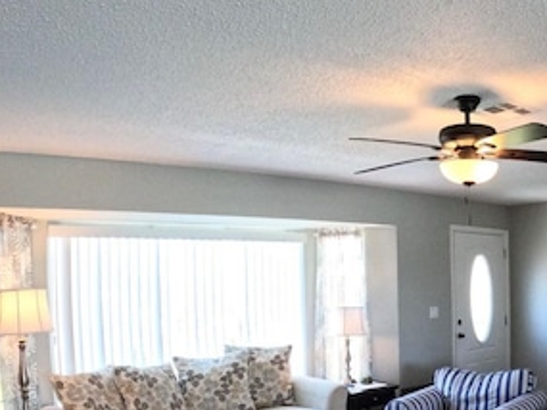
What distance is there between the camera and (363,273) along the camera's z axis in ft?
19.3

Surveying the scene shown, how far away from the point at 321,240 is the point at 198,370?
182 centimetres

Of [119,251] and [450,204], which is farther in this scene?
[450,204]

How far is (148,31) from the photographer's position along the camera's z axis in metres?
2.26

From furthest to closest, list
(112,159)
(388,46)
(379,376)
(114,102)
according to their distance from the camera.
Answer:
(379,376)
(112,159)
(114,102)
(388,46)

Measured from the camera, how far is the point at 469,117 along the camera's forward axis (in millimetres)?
2873

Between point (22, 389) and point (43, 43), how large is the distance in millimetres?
2672

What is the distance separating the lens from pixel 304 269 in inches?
232

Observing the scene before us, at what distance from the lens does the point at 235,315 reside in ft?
18.1

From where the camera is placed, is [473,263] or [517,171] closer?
[517,171]

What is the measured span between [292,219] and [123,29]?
3034 mm

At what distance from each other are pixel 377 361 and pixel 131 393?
93.0 inches

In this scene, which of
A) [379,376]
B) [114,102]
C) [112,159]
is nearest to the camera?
[114,102]

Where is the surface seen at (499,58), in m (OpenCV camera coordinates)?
(0.85, -0.55, 2.28)

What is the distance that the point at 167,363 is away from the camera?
5116 mm

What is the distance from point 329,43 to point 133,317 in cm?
344

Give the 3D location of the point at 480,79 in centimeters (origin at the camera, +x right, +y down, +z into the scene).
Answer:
(86, -52, 252)

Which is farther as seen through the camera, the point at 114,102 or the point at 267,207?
the point at 267,207

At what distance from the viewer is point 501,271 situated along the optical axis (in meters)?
6.70

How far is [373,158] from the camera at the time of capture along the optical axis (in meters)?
4.22

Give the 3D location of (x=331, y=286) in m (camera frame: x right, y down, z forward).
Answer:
(0.56, 0.79, 5.85)

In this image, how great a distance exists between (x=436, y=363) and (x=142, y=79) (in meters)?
4.32

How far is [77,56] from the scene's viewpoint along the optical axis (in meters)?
2.52
